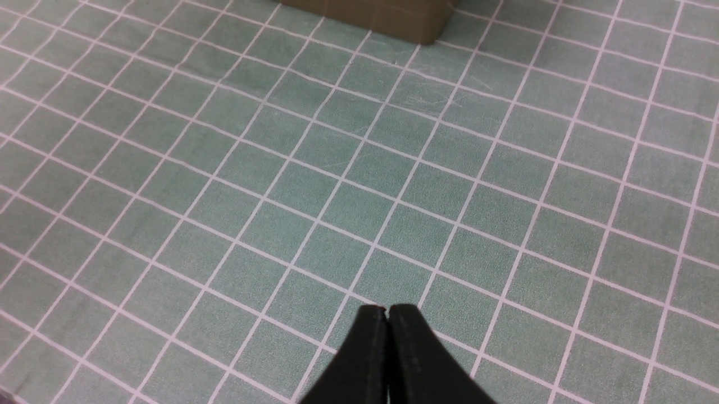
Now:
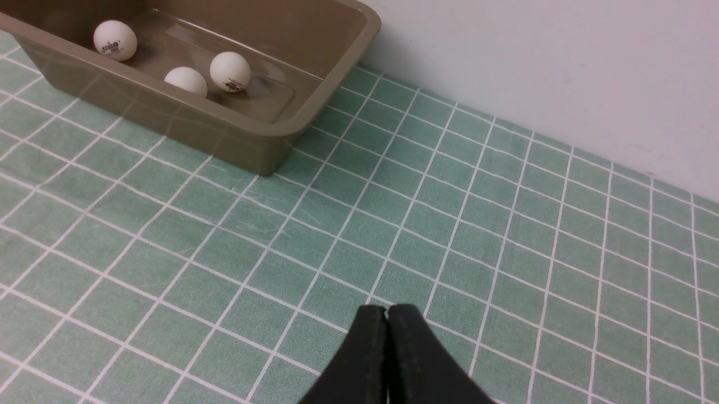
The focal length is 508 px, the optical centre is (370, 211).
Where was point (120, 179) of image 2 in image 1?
[289, 66]
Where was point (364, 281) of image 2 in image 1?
[549, 146]
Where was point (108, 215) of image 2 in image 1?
[284, 102]
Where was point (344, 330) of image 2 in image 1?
[529, 199]
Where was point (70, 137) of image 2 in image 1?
[238, 31]
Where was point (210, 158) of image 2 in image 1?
[369, 33]
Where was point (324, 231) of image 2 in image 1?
[498, 97]
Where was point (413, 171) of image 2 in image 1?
[599, 16]
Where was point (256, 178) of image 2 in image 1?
[418, 49]
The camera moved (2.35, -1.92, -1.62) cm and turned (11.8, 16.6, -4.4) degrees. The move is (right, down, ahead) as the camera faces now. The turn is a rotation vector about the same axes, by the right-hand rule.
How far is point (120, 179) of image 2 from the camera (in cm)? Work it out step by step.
Match in image 1: (289, 66)
Lens distortion: small
Corrected for the turn = (289, 66) rotated by (-11.8, -16.6, 4.4) degrees = (141, 155)
Shift in y = 155 - 179 = -24 px
Pixels from centre = 155 - 211 = -56 px
Depth = (focal length * move down - pixels from centre * move ahead) / shift = (508 * (-1.92) - (-56) * (-1.62)) / (-24) = (-975.36 - 90.72) / (-24) = -1066.08 / (-24) = 44.4 cm
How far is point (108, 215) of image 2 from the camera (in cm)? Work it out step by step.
Match in image 1: (284, 102)
Lens distortion: small
Corrected for the turn = (284, 102) rotated by (-11.8, -16.6, 4.4) degrees = (130, 191)
Shift in y = 191 - 215 = -24 px
Pixels from centre = 191 - 211 = -20 px
Depth = (focal length * move down - pixels from centre * move ahead) / shift = (508 * (-1.92) - (-20) * (-1.62)) / (-24) = (-975.36 - 32.4) / (-24) = -1007.76 / (-24) = 42.0 cm
